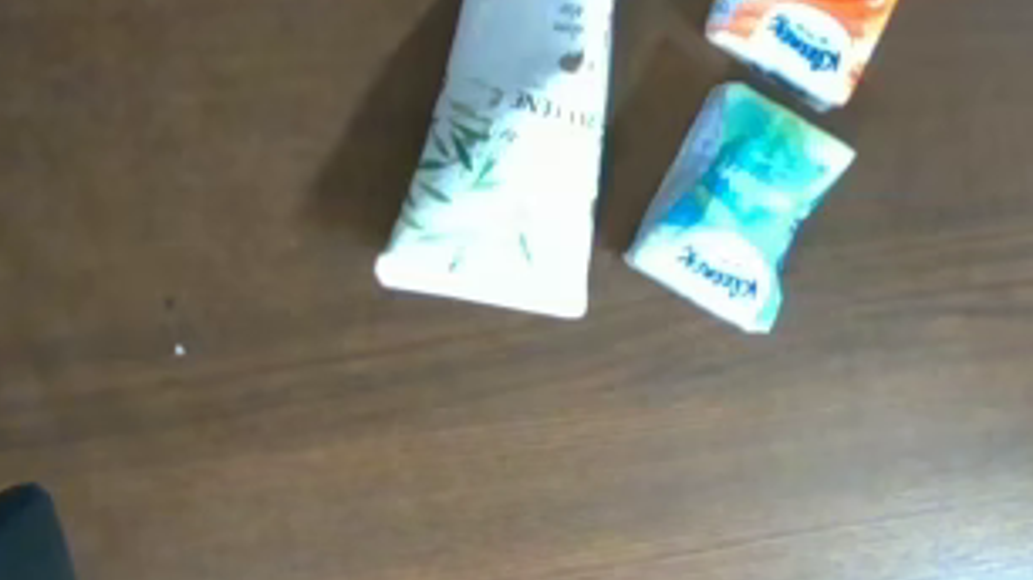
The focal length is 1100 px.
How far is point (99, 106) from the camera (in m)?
0.356
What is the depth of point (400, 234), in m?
0.347
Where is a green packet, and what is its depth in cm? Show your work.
Location: (754, 173)
Endpoints: (692, 302), (787, 112)
Size in the image = sqrt((787 - 692)^2 + (302 - 112)^2) = 212 px
Physical size ≈ 7.1 cm
Distance = focal length * physical size / size in the image = 1100 * 7.1 / 212 = 36.8 cm
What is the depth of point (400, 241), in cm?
34.6
